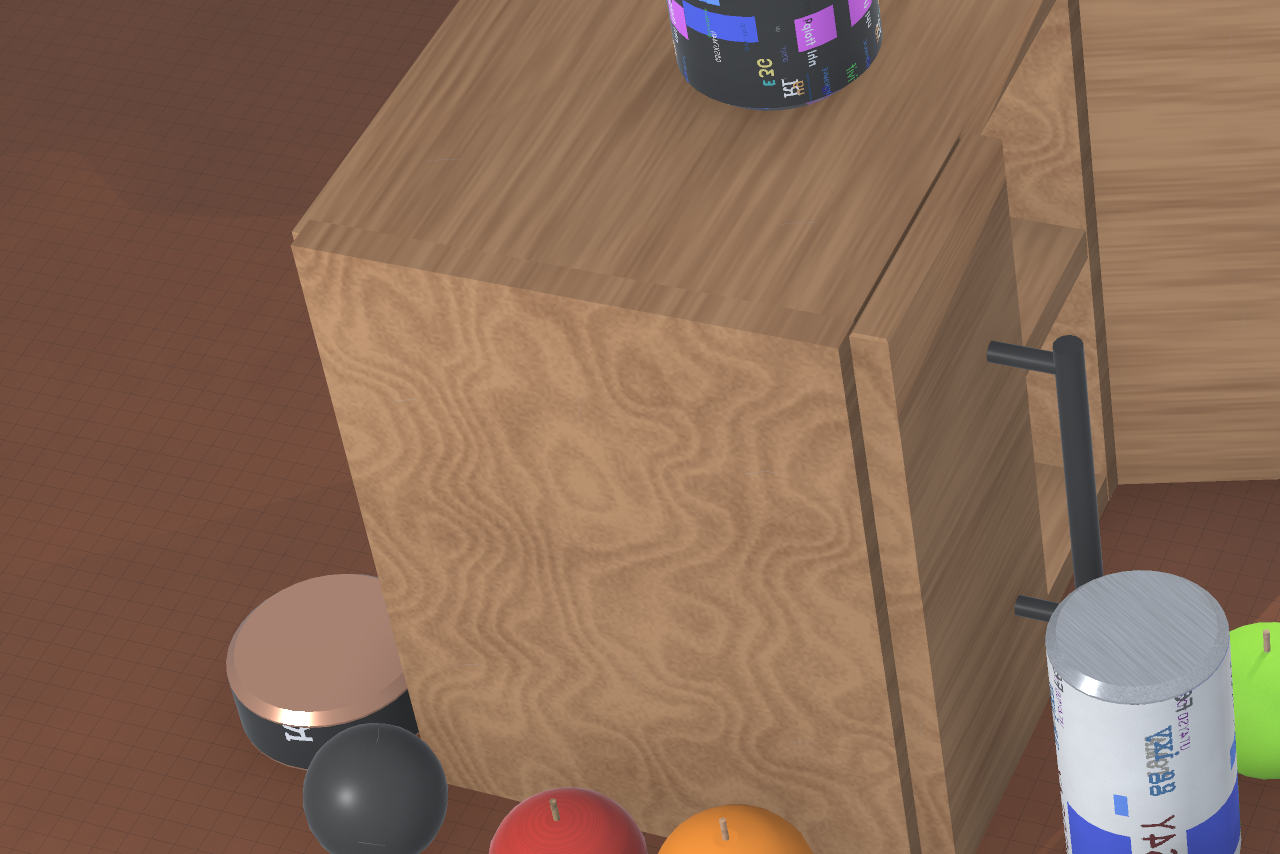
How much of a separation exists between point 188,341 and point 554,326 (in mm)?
474

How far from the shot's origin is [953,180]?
1362 mm

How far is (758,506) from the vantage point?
1.38 meters

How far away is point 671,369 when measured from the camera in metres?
1.35

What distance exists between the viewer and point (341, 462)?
1.72 metres

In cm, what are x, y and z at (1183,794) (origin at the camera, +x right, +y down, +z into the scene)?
(19.8, 13.4, 143.0)

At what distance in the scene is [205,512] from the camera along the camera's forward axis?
67.37 inches

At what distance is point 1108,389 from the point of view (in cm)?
160.6

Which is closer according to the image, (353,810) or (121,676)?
(353,810)

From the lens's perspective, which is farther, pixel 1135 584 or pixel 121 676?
pixel 121 676

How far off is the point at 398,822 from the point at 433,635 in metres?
0.07

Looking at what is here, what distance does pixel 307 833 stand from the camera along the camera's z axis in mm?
1565

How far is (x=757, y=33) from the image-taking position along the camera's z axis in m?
1.37

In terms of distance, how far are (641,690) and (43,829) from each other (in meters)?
0.27

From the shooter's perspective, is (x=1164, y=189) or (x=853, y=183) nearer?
(x=853, y=183)

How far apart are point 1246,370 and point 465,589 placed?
34.0 centimetres

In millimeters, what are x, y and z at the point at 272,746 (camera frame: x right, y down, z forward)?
(-148, 129, 1584)
